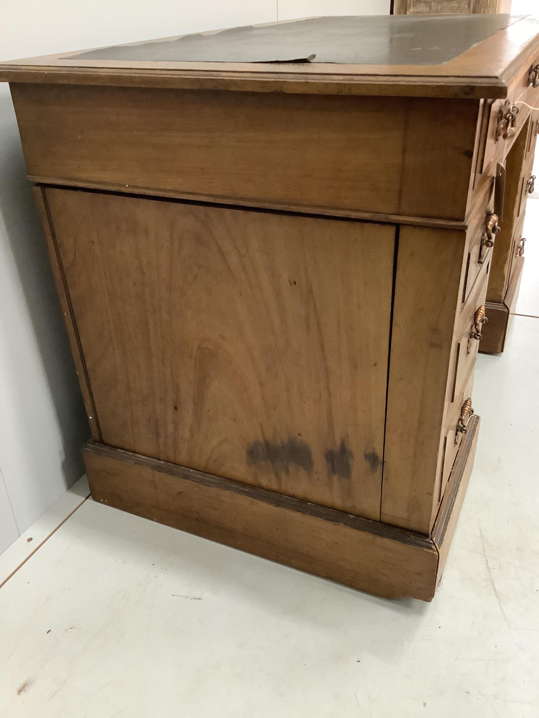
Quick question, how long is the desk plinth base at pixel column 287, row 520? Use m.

approximately 0.57 m

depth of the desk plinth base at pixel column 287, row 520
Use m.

approximately 1.39 m

